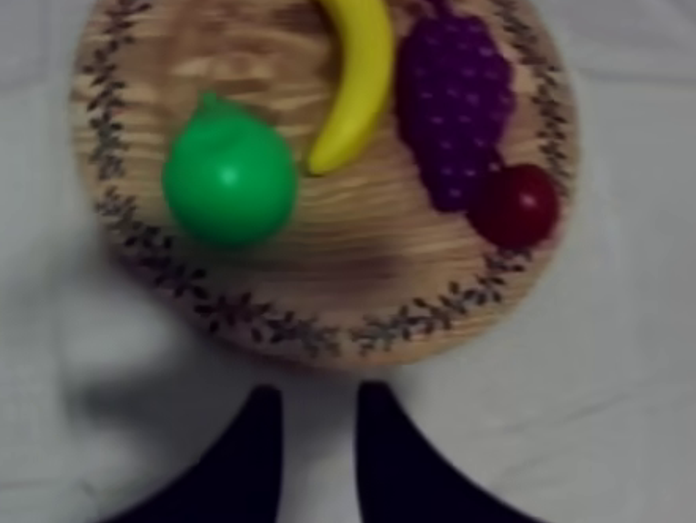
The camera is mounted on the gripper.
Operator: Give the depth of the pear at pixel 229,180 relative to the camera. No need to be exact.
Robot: Close to 26 centimetres.
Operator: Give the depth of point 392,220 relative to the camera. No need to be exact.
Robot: Close to 33 centimetres.
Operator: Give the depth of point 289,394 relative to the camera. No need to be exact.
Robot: Close to 31 centimetres.
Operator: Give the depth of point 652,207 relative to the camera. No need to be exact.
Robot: Close to 39 centimetres.
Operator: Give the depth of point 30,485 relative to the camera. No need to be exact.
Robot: Close to 27 centimetres.
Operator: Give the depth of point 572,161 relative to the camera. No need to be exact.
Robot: Close to 36 centimetres.
